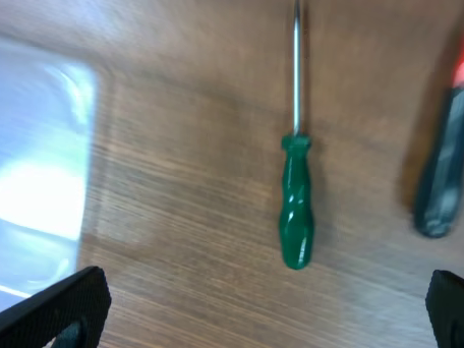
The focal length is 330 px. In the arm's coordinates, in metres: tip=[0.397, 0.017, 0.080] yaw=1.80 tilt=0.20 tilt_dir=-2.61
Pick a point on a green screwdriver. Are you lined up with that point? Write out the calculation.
Green screwdriver: at (295, 224)
Where the gripper would land: (278, 195)
Gap right in the picture ≈ 0.009 m
Gap up in the picture ≈ -0.014 m
Picture right, in the arm's axes = (cos(yaw), sin(yaw)) = (cos(1.80), sin(1.80)) = (-0.227, 0.974)
Picture up, in the arm's axes = (-sin(yaw), cos(yaw)) = (-0.974, -0.227)
Move = gap right × picture right + gap up × picture up = 0.009 × (-0.227, 0.974) + (-0.014) × (-0.974, -0.227) = (0.012, 0.012) m
New position = tip + move = (0.397, 0.017) + (0.012, 0.012) = (0.409, 0.029) m
Length of the move = √(0.012² + 0.012²) = 0.017 m
Lined up (within 0.02 m)? 0.017 < 0.02, so yes
